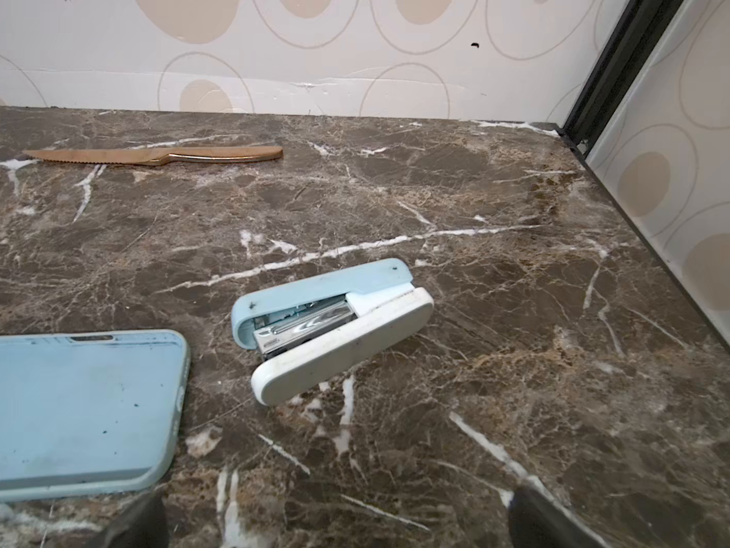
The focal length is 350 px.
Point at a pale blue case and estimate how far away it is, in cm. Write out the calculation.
Location: (60, 420)
Edge pixels: (8, 336), (18, 500)
Size in pixels = √((18 − 8)² + (500 − 336)²) = 164 px
Physical size ≈ 8.4 cm
Depth = focal length × physical size / size in pixels = 350 × 8.4 / 164 = 17.9 cm
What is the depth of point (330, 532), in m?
0.147
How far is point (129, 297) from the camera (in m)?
0.213
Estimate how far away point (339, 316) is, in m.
0.183
